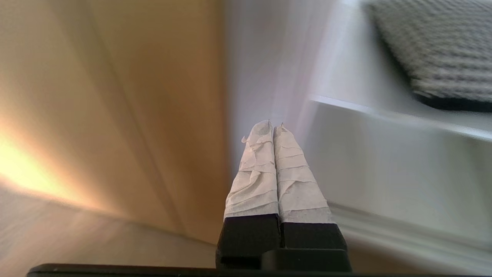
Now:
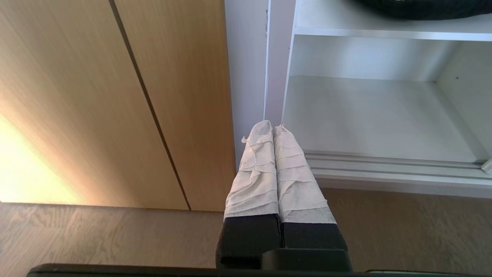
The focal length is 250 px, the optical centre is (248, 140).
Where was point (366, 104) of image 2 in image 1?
[387, 151]
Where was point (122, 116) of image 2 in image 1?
[122, 168]
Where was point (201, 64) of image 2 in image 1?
[201, 152]
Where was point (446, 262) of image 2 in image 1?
out of view
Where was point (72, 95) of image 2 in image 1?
[75, 145]
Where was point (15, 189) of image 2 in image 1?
[26, 186]
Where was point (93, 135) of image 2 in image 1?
[94, 173]
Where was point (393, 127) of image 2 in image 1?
[409, 185]
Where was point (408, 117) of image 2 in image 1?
[428, 175]
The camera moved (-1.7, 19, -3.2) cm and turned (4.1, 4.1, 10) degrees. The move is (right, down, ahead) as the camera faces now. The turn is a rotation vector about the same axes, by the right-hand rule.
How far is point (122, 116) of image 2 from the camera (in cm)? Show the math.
In image 1: (122, 168)
Lens distortion: small
Corrected for the turn = (122, 168) rotated by (-4.1, -4.1, -10) degrees = (106, 212)
Parallax in y = 212 - 116 = 96 px
Pixels from centre = 212 - 140 = 72 px
Depth = (focal length * move down - pixels from centre * move ahead) / parallax = (250 * 19 - 72 * (-3.2)) / 96 = (4750 - (-230.4)) / 96 = 4980.4 / 96 = 51.9 cm
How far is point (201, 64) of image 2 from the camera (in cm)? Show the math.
In image 1: (201, 152)
Lens distortion: small
Corrected for the turn = (201, 152) rotated by (-4.1, -4.1, -10) degrees = (186, 180)
Parallax in y = 180 - 64 = 116 px
Pixels from centre = 180 - 140 = 40 px
Depth = (focal length * move down - pixels from centre * move ahead) / parallax = (250 * 19 - 40 * (-3.2)) / 116 = (4750 - (-128)) / 116 = 4878 / 116 = 42.1 cm
